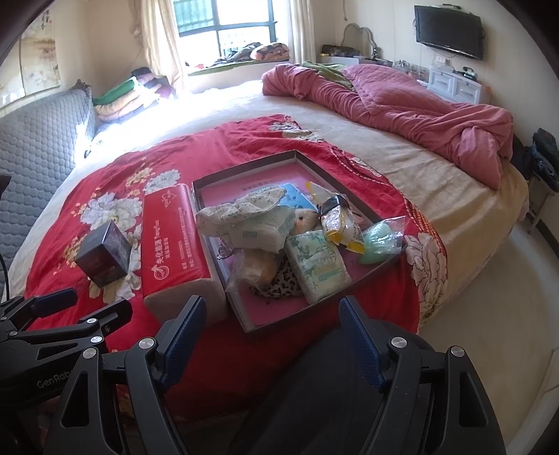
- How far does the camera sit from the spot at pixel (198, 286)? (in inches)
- 7.1 inches
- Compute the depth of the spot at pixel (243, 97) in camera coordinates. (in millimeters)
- 1123 millimeters
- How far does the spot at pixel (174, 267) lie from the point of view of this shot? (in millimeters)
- 185 millimeters
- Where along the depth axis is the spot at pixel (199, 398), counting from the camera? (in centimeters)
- 18.2 centimeters
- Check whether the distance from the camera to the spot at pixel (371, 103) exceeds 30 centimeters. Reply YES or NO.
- YES
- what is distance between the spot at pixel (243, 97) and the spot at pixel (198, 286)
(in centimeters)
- 125.9 centimeters
